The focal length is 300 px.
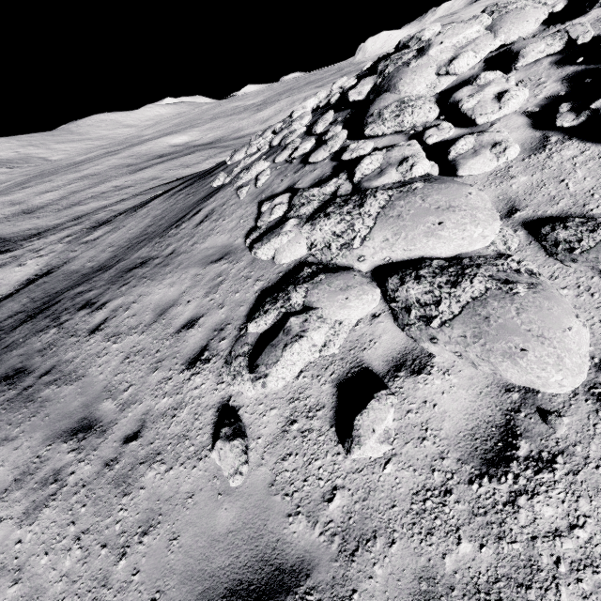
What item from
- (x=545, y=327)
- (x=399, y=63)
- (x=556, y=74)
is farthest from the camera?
(x=399, y=63)

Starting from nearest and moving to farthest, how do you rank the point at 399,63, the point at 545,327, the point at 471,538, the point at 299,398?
the point at 471,538, the point at 545,327, the point at 299,398, the point at 399,63

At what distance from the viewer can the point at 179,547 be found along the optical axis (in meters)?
3.05

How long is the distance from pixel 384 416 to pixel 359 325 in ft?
4.04

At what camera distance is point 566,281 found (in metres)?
3.01

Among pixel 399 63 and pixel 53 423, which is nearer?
pixel 53 423

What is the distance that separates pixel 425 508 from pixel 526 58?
282 inches

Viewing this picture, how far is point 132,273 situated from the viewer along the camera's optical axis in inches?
361

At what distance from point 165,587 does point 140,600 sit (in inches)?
10.9

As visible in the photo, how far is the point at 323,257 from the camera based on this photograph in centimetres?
489

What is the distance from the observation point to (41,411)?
18.7ft

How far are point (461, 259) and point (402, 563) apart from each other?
2.99m

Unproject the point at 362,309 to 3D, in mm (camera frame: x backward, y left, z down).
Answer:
(-3820, -782, 113)

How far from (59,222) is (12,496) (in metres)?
73.8

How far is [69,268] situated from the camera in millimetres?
15570

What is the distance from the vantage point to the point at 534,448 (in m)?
2.39

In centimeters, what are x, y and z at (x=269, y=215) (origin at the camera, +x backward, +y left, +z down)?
(-668, 70, -189)

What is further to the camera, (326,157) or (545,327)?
(326,157)

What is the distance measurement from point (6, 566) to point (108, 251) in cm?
1333

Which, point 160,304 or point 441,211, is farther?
point 160,304

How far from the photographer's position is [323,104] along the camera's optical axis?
39.4 feet

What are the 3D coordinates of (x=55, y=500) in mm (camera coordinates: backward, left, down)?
(-4125, 3358, 2752)

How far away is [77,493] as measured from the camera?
4070mm
